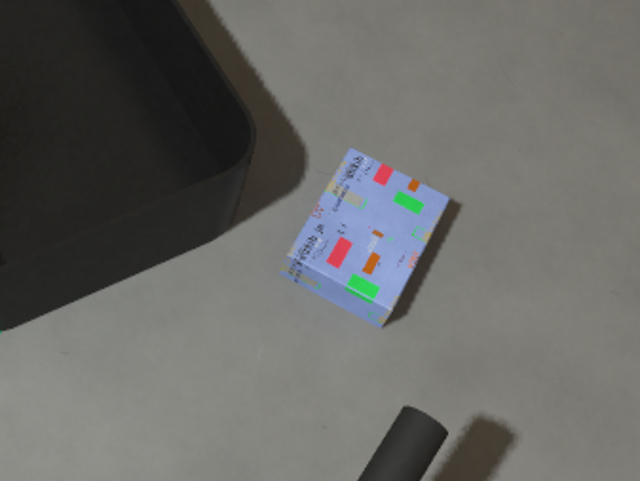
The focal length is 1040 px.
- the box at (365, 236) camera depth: 60.6 centimetres
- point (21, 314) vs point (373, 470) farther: Point (21, 314)
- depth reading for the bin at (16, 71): 63.8 centimetres
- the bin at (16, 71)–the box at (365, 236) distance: 24.3 centimetres
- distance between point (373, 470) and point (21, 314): 21.9 centimetres
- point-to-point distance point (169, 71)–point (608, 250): 28.9 centimetres
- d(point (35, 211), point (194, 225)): 9.8 centimetres
